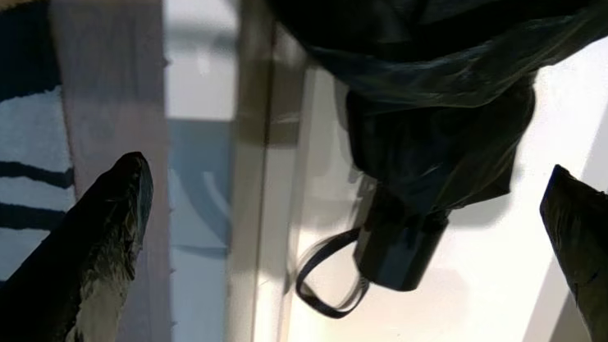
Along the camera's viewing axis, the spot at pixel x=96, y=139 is 60.2 centimetres out.
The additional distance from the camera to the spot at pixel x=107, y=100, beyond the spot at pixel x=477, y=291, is 28.9 centimetres.
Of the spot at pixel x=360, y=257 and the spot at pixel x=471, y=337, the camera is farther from the spot at pixel x=471, y=337.
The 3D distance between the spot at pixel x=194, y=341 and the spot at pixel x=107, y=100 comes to 46.4 centimetres.
